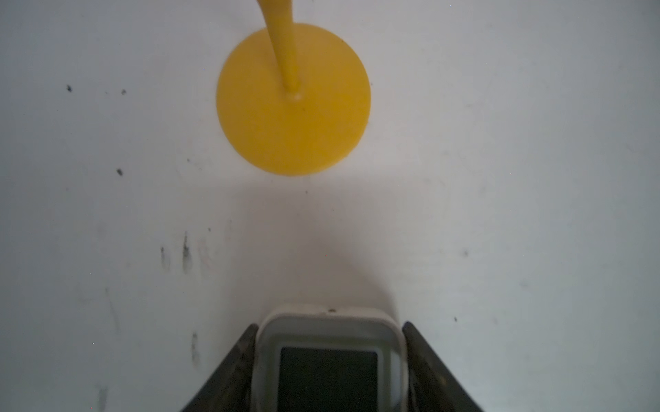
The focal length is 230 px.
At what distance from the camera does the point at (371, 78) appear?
approx. 11.6 cm
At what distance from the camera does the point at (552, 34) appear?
approx. 12.2 cm
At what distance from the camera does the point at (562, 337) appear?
approx. 9.9 cm
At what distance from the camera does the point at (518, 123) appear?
approx. 11.3 cm
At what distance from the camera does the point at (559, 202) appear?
approx. 10.8 cm
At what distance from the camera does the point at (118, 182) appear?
approx. 10.6 cm
